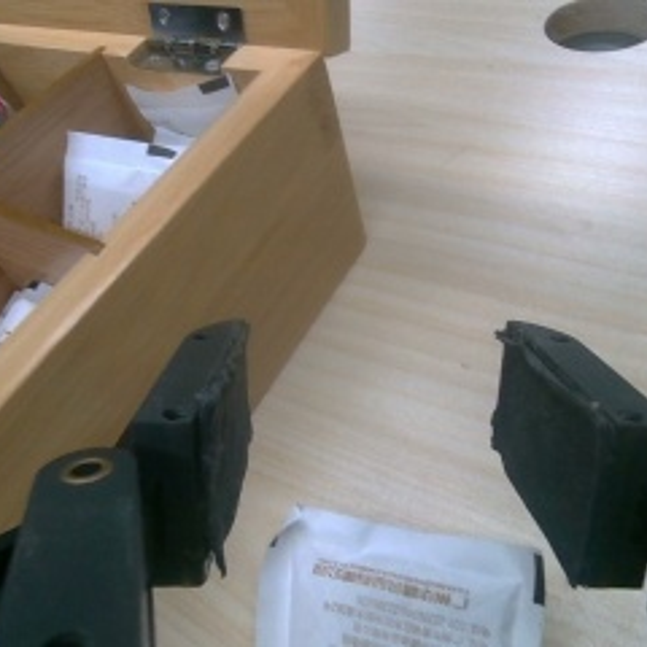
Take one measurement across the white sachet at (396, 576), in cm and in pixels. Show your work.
Physical size ≈ 6.3 cm
Endpoints: (260, 576), (543, 576)
Size in pixels = 543 − 260 = 283 px
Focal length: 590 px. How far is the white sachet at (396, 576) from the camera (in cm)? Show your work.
Depth = focal length × physical size ÷ size in pixels = 590 × 6.3 ÷ 283 = 13.1 cm
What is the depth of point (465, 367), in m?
0.17
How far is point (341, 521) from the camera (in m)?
0.14
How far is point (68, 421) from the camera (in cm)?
12.0
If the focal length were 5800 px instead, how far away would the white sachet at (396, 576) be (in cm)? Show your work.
Depth = focal length × physical size ÷ size in pixels = 5800 × 6.3 ÷ 283 = 129.1 cm
